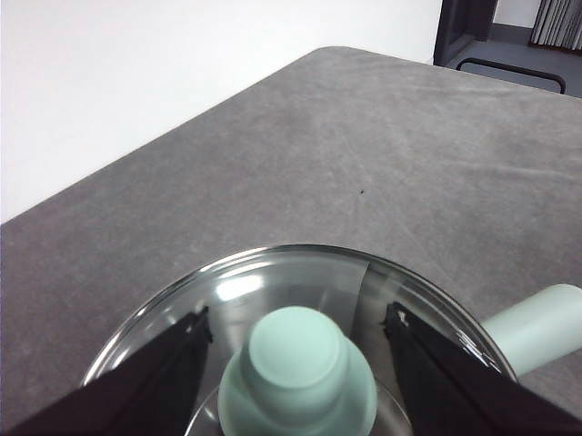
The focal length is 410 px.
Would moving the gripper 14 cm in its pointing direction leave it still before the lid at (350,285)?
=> no
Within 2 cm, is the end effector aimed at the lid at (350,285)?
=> no
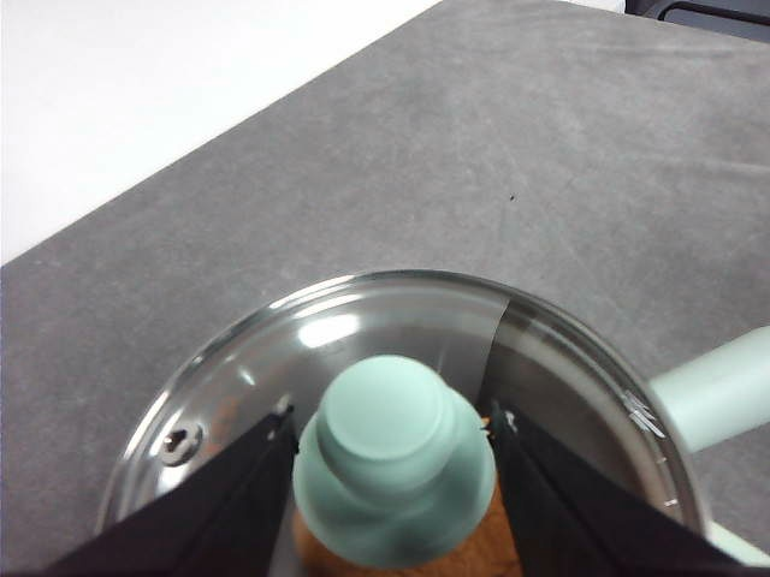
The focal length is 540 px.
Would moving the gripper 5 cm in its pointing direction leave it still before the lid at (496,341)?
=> yes
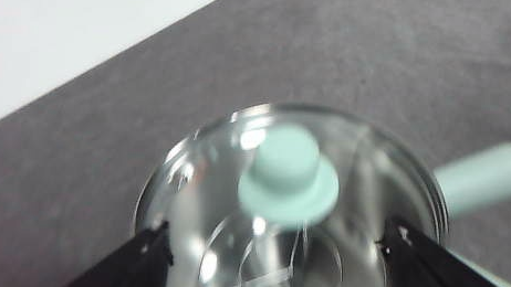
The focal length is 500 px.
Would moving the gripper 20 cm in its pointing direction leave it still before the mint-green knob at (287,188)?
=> no
